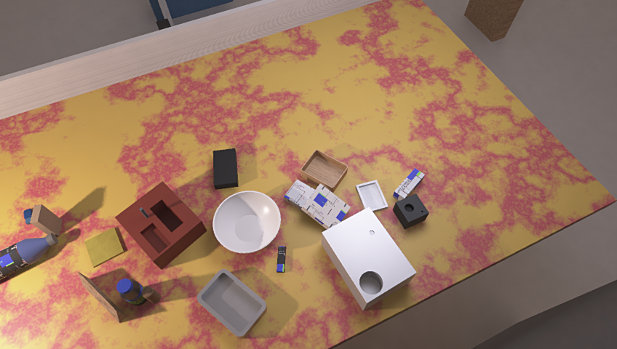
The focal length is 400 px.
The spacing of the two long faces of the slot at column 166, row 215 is 37 mm.
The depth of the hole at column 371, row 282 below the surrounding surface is 41 mm.
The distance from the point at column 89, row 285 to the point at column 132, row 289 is 117 mm.
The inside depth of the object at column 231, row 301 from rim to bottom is 21 mm.
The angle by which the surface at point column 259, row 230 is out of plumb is 89°.
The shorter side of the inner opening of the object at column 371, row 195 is 49 mm.
